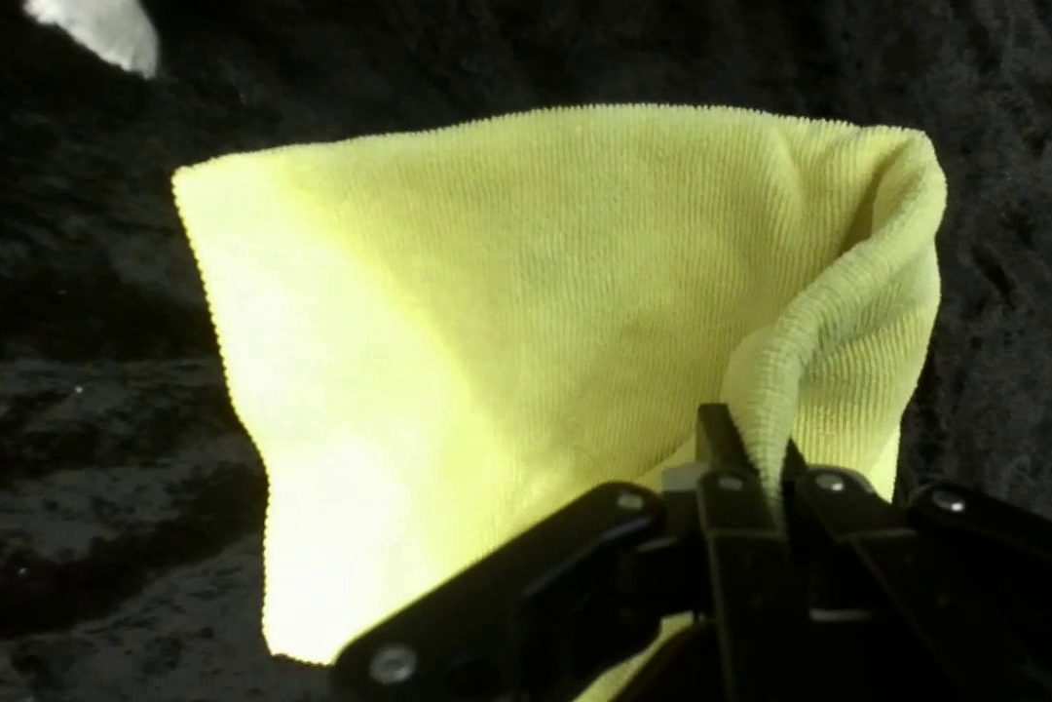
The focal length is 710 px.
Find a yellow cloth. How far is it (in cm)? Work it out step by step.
Position in the image: (513, 281)
Edge pixels: (240, 416), (937, 275)
Apparent span = √((937 − 240)² + (416 − 275)²) = 711 px
Physical span ≈ 18.9 cm
Depth = focal length × physical span / apparent span = 710 × 18.9 / 711 = 18.9 cm
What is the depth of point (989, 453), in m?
0.240
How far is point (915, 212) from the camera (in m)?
0.170
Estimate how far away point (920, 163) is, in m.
0.179
